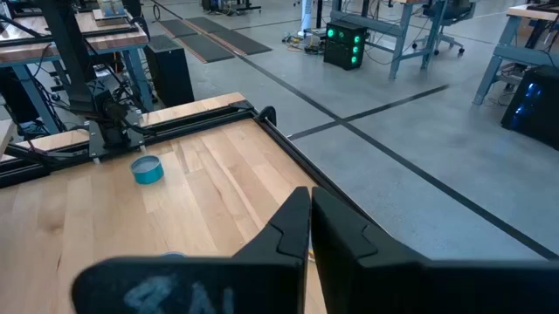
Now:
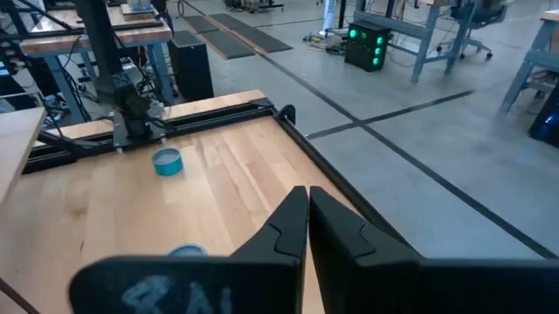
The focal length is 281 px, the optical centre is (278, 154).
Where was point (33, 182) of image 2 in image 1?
[3, 198]
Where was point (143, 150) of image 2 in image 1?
[121, 159]
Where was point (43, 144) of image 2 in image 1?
[12, 158]
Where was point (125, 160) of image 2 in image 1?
[102, 171]
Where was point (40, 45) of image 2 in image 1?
[7, 54]
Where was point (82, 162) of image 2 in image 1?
[56, 175]
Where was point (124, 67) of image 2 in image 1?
[98, 74]
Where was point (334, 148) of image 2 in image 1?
[317, 147]
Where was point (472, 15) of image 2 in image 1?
[443, 12]
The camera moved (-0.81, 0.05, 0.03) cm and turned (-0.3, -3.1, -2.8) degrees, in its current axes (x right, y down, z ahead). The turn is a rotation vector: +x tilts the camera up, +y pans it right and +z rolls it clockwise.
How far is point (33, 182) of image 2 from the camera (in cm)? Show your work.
Same point in image 1: (3, 198)
Lens distortion: small
Without the rotation = (3, 198) rotated by (0.3, 3.1, 2.8) degrees = (30, 182)
Shift in x = 30 − 33 = -3 px, too small to triangulate
Estimated depth ≈ 61.4 cm
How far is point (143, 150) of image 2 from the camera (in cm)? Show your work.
Same point in image 1: (121, 159)
Lens distortion: small
Without the rotation = (121, 159) rotated by (0.3, 3.1, 2.8) degrees = (140, 150)
Shift in x = 140 − 143 = -3 px, too small to triangulate
Estimated depth ≈ 71.5 cm
